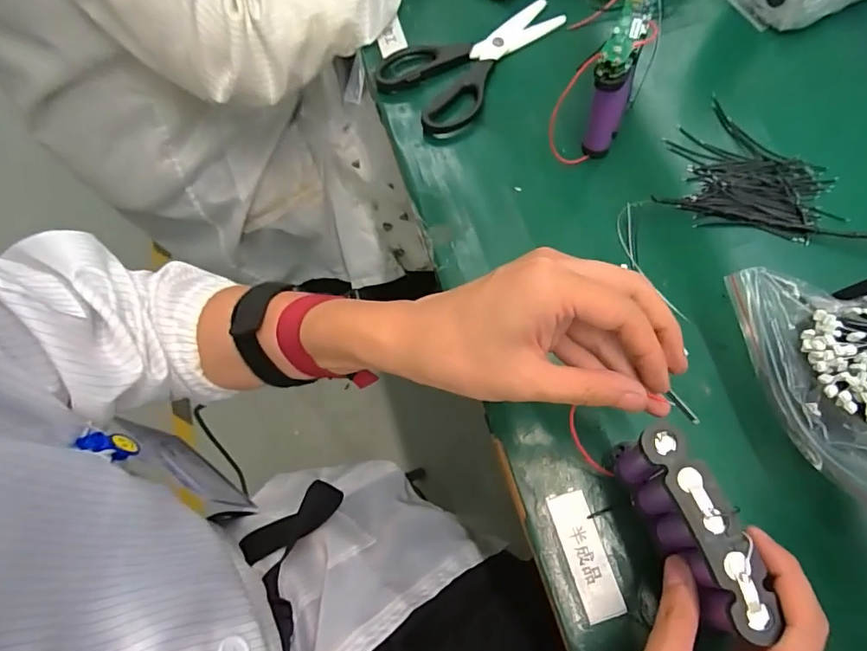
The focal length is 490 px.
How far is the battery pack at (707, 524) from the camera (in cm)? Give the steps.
Endpoints: (639, 437), (767, 648)
Actual size ≈ 13.8 cm
Size in the image = √((767 - 639)² + (648 - 437)²) = 247 px
Distance from the camera = focal length · actual size / size in the image = 490 · 13.8 / 247 = 27.4 cm
